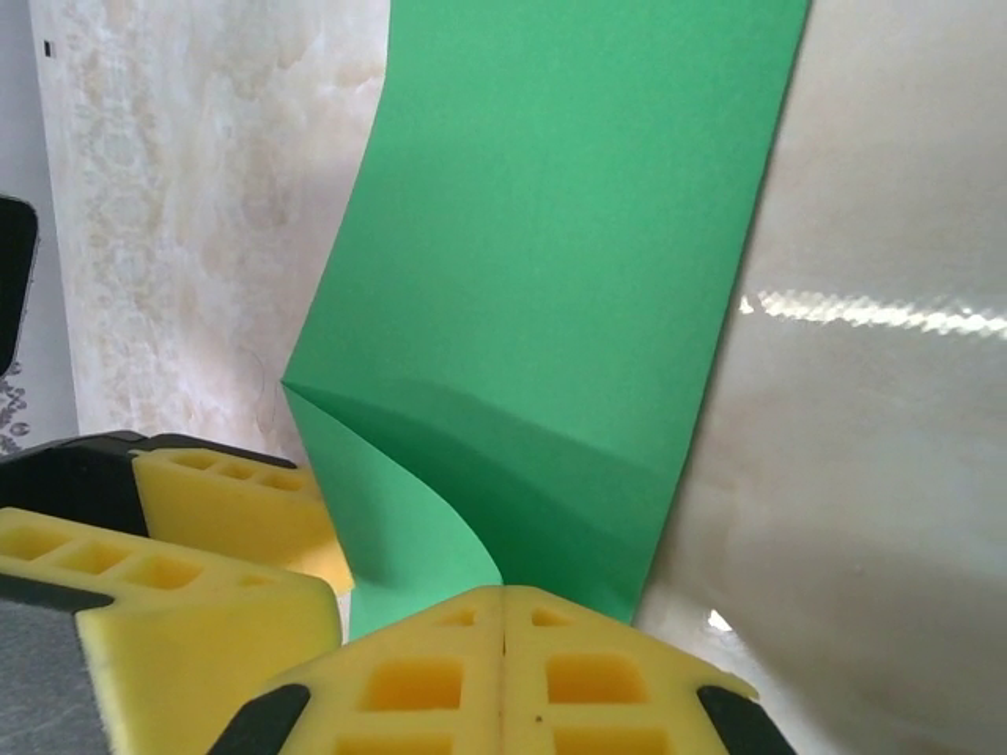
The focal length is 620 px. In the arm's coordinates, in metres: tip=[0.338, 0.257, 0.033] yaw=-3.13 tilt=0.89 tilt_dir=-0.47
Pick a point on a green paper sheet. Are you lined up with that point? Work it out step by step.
Green paper sheet: pixel (501, 362)
Where the gripper would land if lowered vertically: (605, 576)
Offset right in the image ≈ -0.024 m
Offset up in the image ≈ 0.037 m
Image right, in the arm's axes = (cos(yaw), sin(yaw)) = (cos(-3.13), sin(-3.13)) = (-1.000, -0.012)
Image up, in the arm's axes = (-sin(yaw), cos(yaw)) = (0.012, -1.000)
Move = offset right * image right + offset up * image up = -0.024 * (-1.000, -0.012) + 0.037 * (0.012, -1.000) = (0.024, -0.037) m
Target = tip + move = (0.338, 0.257) + (0.024, -0.037) = (0.362, 0.220) m
Length of the move = sqrt(0.024^2 + (-0.037)^2) = 0.044 m
Lined up (within 0.02 m)? 0.044 >= 0.02, so no
